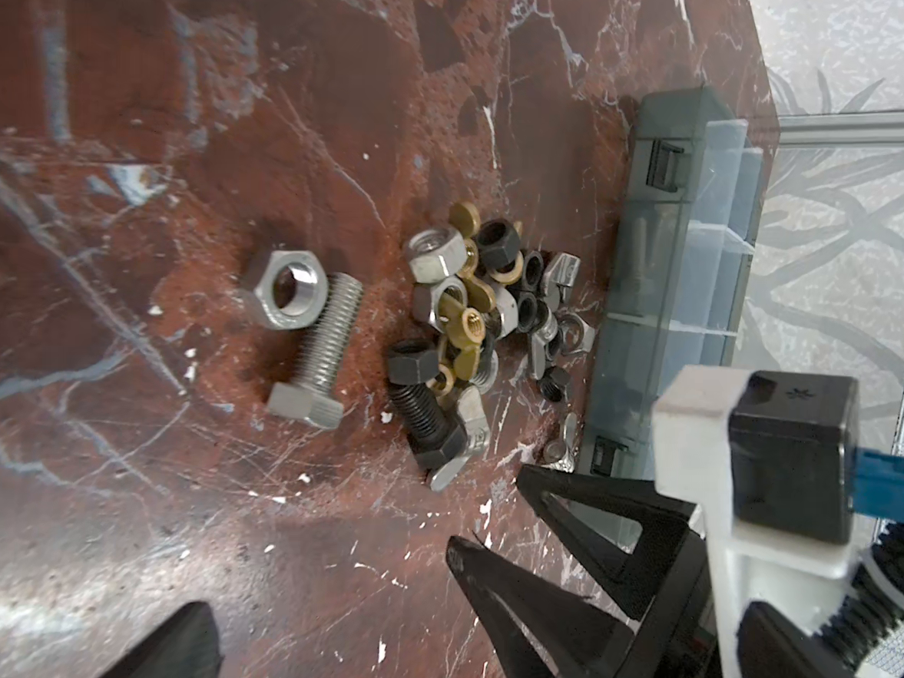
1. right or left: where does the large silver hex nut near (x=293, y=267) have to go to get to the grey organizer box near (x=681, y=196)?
right
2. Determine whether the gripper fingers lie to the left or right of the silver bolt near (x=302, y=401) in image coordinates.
right
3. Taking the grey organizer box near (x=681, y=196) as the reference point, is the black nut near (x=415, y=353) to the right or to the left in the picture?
left
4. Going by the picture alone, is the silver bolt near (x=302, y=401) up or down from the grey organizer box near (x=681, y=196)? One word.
down
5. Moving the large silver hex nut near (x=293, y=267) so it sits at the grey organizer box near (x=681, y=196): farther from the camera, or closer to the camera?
farther
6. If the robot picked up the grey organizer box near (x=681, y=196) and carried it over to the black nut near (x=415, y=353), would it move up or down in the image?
down
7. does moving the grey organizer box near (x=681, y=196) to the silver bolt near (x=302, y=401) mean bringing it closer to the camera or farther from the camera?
closer
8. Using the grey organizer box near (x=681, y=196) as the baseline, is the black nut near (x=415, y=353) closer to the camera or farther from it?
closer
